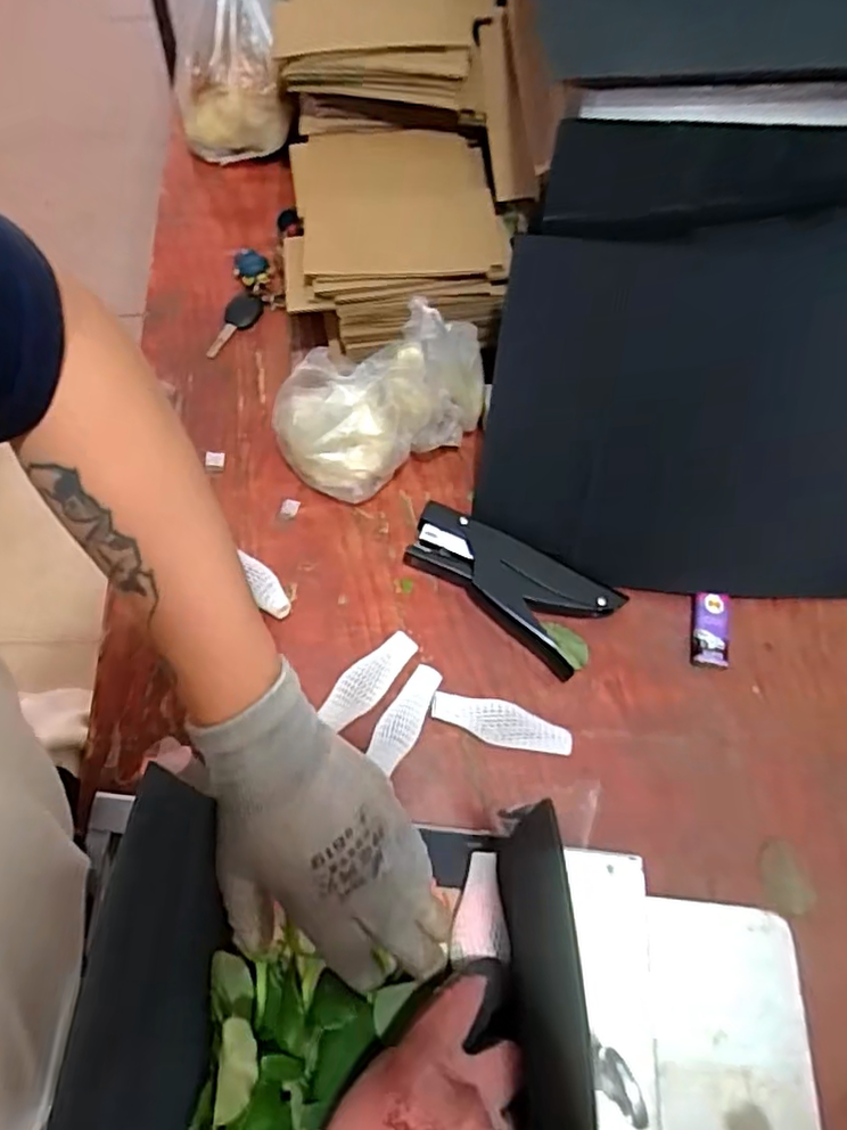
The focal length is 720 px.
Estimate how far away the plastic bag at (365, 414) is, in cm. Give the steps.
Endpoints: (280, 451), (478, 332)
True size ≈ 16.6 cm
Size in the image = √((478 − 280)² + (451 − 332)²) = 231 px
Depth = focal length × true size / size in the image = 720 × 16.6 / 231 = 51.7 cm
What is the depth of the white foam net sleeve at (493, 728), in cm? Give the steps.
Endpoints: (431, 708), (572, 741)
True size ≈ 9.6 cm
Size in the image = √((572 − 431)² + (741 − 708)²) = 145 px
Depth = focal length × true size / size in the image = 720 × 9.6 / 145 = 47.7 cm
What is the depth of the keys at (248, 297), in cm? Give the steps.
Endpoints: (247, 248), (216, 358)
True size ≈ 10.1 cm
Size in the image = √((247 − 216)² + (358 − 248)²) = 114 px
Depth = focal length × true size / size in the image = 720 × 10.1 / 114 = 63.8 cm
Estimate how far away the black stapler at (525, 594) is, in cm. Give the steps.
Endpoints: (409, 544), (580, 666)
True size ≈ 15.0 cm
Size in the image = √((580 − 409)² + (666 − 544)²) = 210 px
Depth = focal length × true size / size in the image = 720 × 15.0 / 210 = 51.4 cm
